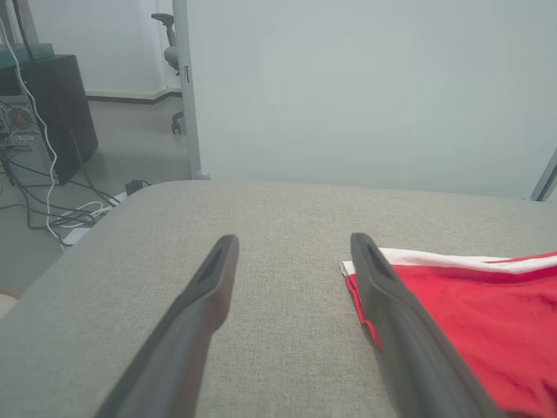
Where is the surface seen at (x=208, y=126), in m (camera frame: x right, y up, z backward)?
(-0.173, 0.202, -0.708)

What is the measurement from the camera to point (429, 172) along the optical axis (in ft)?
2.416

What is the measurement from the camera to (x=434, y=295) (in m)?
0.247

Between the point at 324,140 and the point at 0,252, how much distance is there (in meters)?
1.139

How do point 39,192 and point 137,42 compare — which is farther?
point 137,42

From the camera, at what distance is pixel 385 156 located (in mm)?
720

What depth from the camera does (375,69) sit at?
2.020 feet

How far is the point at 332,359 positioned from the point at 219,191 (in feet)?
0.999

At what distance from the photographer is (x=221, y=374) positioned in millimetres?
211

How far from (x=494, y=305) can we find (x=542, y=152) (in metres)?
0.723

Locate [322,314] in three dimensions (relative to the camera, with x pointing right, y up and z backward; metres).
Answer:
(0.039, -0.093, -0.250)

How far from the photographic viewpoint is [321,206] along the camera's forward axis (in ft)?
1.349

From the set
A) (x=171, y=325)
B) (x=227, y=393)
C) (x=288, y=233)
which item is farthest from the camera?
(x=288, y=233)

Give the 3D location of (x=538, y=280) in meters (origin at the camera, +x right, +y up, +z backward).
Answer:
(0.249, -0.069, -0.253)

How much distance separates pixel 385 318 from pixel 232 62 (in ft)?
2.197

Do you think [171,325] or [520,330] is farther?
[520,330]

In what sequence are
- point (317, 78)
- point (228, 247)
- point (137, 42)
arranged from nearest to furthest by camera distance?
point (228, 247) → point (317, 78) → point (137, 42)

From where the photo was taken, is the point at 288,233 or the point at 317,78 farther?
the point at 317,78

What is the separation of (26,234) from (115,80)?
1897mm

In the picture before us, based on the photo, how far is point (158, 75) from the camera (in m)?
2.466

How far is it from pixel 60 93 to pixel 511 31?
61.86 inches

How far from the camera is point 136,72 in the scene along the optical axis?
2.445m

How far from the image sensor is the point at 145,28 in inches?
89.27
